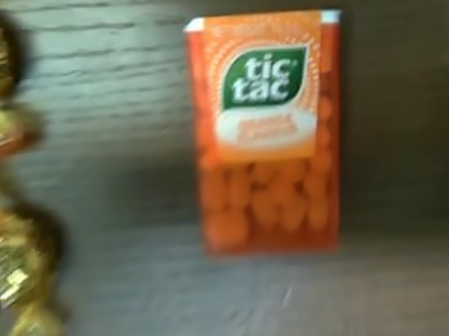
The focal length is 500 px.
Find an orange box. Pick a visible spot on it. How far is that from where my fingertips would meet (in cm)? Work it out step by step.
Where the fingertips would meet: pixel (222, 293), depth ≈ 9.6 cm
Orange box: pixel (264, 55), depth ≈ 12.1 cm
Ahead = object depth − fingertip depth = 12.1 − 9.6 = 2.5 cm
Right of the fingertips ≈ 1.0 cm
Down from the fingertips ≈ -4.9 cm
Straight-line distance = √(ahead² + right² + down²) = √(2.5² + 1.0² + (-4.9)²) = 5.6 cm
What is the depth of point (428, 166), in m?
0.145
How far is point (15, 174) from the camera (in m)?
0.139
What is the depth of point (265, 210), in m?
0.128
